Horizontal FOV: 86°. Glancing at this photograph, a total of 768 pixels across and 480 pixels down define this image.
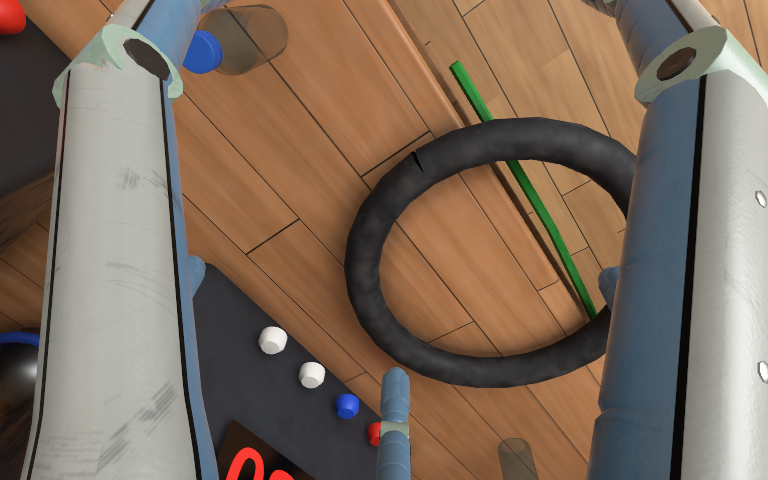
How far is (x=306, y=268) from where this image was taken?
696 millimetres

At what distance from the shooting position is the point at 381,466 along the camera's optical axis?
6.53 inches

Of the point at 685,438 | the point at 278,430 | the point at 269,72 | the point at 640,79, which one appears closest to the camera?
the point at 685,438

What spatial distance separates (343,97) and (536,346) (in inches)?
21.75

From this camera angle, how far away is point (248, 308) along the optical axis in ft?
2.355

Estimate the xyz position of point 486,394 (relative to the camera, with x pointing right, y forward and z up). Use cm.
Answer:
(20.7, 83.8, -31.1)

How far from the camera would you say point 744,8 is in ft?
3.861

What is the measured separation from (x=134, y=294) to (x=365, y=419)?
0.873 metres

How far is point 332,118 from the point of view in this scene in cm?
56.4

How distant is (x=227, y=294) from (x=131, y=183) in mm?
687

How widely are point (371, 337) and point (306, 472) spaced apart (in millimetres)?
227

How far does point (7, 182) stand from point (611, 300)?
51.5cm

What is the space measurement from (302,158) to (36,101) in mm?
305

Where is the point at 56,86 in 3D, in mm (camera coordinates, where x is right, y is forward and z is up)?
(-51, 65, 24)

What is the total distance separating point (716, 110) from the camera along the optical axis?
54 mm

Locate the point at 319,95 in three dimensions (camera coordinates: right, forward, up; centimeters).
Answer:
(-8.5, 54.9, 19.1)

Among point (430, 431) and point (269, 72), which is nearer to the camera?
point (269, 72)

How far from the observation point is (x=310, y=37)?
0.514 metres

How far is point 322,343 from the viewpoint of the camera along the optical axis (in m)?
0.784

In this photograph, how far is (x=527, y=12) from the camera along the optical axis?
1205 mm

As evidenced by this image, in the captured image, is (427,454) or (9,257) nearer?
(9,257)

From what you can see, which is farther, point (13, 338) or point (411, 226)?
point (13, 338)

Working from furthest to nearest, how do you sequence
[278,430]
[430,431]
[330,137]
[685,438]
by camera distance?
[430,431], [278,430], [330,137], [685,438]
